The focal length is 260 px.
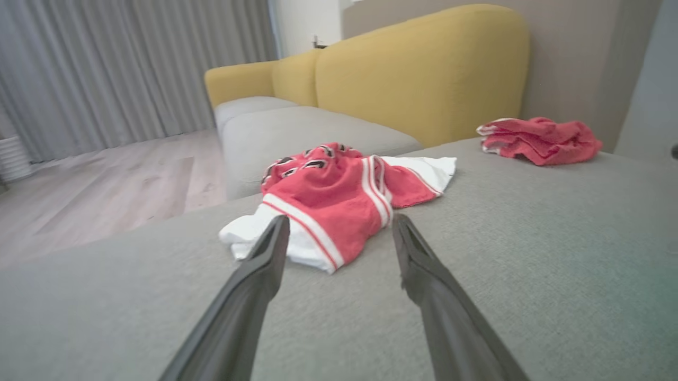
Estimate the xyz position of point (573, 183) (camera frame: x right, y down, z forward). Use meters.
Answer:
(0.315, -0.024, 0.336)

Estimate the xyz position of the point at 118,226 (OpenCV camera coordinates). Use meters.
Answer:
(-1.018, 0.114, 1.159)

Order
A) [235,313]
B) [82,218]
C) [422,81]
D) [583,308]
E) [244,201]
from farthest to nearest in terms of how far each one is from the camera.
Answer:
[82,218] → [422,81] → [244,201] → [583,308] → [235,313]

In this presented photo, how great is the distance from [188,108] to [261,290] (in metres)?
3.705

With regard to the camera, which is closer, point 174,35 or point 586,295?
point 586,295

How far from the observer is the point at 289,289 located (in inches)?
8.51

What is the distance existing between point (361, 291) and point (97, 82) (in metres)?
3.818

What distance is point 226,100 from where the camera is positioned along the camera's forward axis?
252.2 cm

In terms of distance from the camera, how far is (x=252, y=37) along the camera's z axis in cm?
309.4

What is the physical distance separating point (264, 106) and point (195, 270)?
1681mm

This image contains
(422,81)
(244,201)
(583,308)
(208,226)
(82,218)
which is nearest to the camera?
(583,308)

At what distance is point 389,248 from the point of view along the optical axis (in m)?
0.248

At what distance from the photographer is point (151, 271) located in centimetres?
25.9

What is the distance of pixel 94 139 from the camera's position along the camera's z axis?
2806 mm

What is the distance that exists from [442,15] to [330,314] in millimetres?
845

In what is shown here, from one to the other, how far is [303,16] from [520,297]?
2.699 metres

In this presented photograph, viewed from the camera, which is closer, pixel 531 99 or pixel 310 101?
pixel 531 99

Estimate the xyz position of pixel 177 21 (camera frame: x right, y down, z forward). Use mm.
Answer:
(-1776, -1981, 2747)

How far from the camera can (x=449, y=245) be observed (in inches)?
9.65

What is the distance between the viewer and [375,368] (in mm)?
160

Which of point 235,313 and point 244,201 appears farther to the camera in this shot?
point 244,201

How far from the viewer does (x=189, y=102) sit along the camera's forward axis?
3.076 m

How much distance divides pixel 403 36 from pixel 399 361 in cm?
93.3
